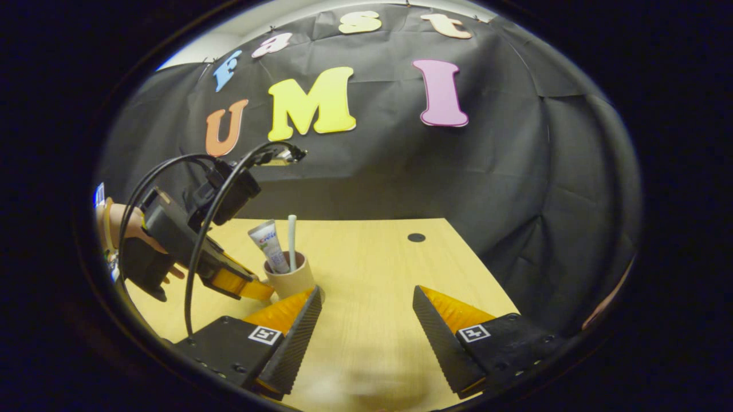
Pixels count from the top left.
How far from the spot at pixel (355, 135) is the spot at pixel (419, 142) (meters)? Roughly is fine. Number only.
0.20

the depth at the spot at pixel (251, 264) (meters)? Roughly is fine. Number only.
0.40

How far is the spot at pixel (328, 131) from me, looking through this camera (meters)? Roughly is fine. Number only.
0.55

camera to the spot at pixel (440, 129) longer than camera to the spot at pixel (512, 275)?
No.

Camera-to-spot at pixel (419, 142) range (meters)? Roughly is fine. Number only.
0.52

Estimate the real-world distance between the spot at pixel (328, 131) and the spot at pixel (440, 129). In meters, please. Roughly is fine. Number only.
0.36

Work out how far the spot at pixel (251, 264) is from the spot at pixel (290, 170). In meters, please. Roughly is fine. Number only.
0.40

